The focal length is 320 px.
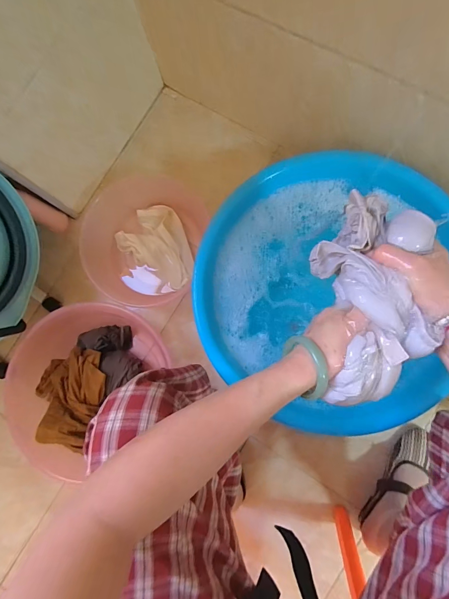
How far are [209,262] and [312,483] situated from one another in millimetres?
513

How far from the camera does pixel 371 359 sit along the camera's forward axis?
1.005 ft

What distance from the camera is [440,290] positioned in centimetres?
29.9

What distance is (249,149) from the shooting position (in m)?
0.78

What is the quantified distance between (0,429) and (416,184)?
104.6cm

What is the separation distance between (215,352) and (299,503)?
15.34 inches

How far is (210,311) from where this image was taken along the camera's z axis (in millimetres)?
593

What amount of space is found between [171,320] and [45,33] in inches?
22.19

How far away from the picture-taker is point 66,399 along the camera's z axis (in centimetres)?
64.6

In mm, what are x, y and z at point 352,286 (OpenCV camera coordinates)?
(133, -14, 327)

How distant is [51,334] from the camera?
0.68 metres

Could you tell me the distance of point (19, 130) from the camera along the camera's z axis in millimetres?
566

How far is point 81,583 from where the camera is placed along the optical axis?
18.3cm

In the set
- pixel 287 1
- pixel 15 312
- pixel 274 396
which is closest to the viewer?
pixel 274 396

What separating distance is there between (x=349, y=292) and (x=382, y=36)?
0.36 meters

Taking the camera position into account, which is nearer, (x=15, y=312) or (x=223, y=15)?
(x=223, y=15)

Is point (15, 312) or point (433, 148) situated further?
point (15, 312)

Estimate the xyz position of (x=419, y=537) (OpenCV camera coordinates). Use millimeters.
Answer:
(218, 267, 352)

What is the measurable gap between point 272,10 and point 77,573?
0.68 metres

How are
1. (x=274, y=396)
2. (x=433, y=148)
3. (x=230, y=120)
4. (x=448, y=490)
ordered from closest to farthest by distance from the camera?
(x=274, y=396), (x=448, y=490), (x=433, y=148), (x=230, y=120)

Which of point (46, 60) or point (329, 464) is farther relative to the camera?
point (329, 464)

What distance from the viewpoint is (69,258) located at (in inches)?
31.62

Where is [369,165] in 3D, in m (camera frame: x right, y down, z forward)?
(0.275, -0.254, 0.596)
